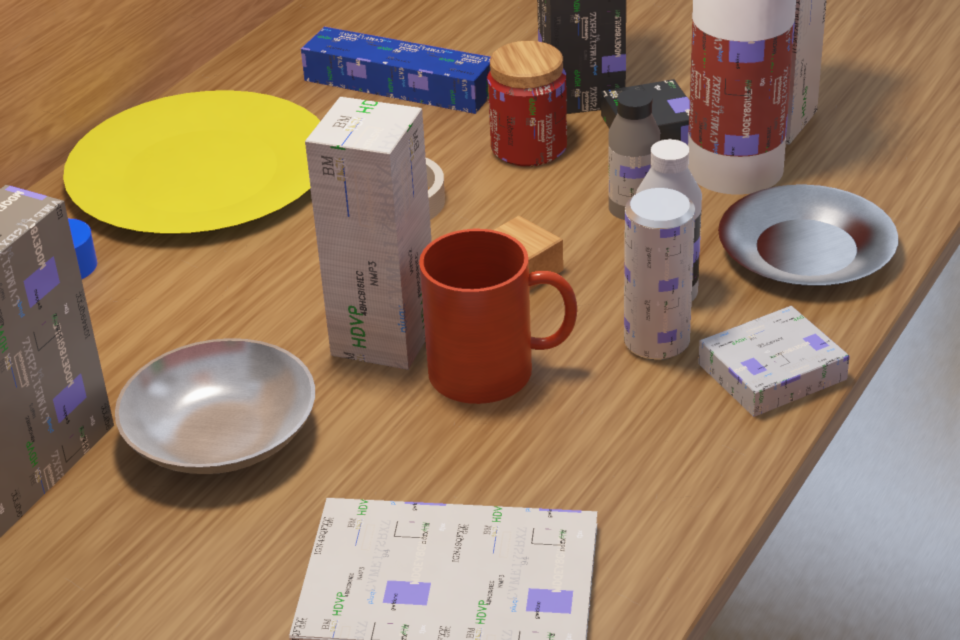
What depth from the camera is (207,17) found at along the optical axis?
1.795 meters

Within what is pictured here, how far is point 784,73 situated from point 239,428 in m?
0.569

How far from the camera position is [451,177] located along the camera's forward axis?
5.310ft

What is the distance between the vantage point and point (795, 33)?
5.144 feet

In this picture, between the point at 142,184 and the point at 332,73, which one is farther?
the point at 332,73

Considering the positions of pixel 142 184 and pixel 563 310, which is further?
pixel 142 184

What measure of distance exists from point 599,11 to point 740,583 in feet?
2.574

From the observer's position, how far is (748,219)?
1522mm

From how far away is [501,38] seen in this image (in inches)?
72.03

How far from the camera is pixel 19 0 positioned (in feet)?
5.101

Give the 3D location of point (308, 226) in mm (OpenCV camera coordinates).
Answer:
(-154, -84, 1564)

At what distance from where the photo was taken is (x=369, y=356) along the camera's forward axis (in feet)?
4.588

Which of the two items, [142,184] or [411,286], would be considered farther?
[142,184]

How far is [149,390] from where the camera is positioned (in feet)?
4.445

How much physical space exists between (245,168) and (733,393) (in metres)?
0.546

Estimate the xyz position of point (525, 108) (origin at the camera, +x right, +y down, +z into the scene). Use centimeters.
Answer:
(4.1, -19.2, 158.3)

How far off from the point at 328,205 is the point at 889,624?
3.367ft

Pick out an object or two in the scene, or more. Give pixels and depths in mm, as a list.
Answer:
- box (397,69): 1716 mm
- plate (808,234): 1513 mm
